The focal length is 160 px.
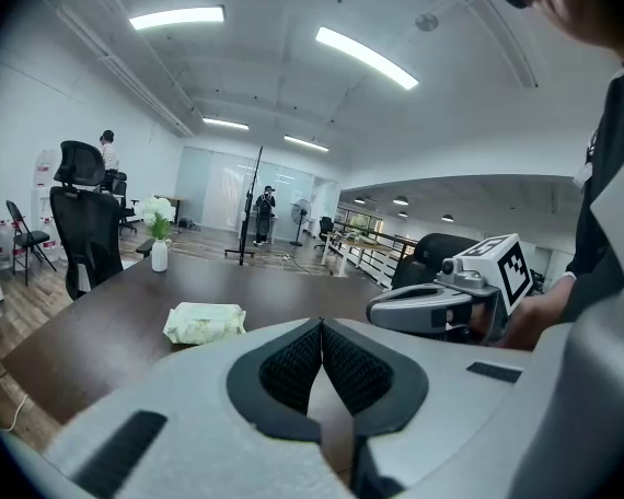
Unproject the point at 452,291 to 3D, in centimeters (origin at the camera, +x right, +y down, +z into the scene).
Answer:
(15.1, 4.9, 14.4)

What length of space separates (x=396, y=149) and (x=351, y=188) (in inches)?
80.10

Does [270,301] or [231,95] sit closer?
[270,301]

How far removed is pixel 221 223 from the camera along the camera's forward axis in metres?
4.724

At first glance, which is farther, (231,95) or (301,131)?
(301,131)

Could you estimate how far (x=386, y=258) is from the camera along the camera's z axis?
2999mm

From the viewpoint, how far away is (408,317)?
137 mm

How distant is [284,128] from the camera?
429.0 centimetres

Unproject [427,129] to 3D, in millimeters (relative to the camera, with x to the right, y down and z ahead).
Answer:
(2224, -2288, 2298)

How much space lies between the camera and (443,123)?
193.5cm

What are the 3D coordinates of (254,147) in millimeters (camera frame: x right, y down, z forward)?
(-1806, -3127, 4426)

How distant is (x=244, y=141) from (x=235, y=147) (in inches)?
12.54

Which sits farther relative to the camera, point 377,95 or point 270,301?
point 377,95

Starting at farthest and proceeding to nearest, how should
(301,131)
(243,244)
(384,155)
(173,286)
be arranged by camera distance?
1. (301,131)
2. (384,155)
3. (243,244)
4. (173,286)

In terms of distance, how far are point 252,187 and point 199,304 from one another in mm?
1678

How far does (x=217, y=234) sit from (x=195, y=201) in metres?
1.468

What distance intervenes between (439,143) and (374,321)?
3.508 meters

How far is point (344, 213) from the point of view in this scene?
18.443 feet

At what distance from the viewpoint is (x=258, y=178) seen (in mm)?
4669

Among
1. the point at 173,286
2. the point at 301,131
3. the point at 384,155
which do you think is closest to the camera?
the point at 173,286

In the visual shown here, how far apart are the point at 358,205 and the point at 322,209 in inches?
50.29

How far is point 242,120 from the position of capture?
3921 millimetres

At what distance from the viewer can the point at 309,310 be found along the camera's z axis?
1.932 ft
